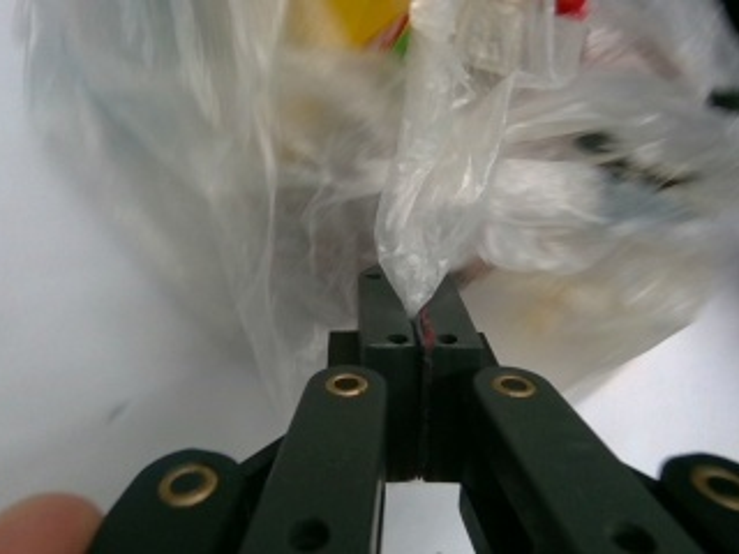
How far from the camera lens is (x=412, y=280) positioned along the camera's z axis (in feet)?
0.319

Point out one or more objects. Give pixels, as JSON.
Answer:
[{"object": "film", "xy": [428, 231]}]

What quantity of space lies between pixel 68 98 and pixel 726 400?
0.857 feet

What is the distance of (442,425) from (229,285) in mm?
72

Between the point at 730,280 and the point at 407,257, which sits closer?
the point at 407,257

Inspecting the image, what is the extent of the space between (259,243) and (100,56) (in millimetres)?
79

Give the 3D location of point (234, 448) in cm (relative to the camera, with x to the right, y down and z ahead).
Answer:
(-3.3, 4.2, 12.0)

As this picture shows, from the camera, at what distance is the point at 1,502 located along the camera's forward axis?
0.319 ft

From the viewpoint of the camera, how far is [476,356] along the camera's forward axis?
8.1 centimetres

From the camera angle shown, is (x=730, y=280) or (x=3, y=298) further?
(x=730, y=280)

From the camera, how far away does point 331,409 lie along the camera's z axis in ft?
0.221

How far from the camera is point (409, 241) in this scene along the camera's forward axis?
99 millimetres

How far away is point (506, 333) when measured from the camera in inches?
6.88

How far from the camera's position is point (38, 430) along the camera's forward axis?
0.346 feet

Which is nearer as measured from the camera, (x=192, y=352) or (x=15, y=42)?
(x=192, y=352)

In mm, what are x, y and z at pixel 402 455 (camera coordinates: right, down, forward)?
(5, 29, 82)

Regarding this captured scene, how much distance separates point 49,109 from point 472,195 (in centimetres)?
12.1

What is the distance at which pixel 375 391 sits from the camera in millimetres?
71
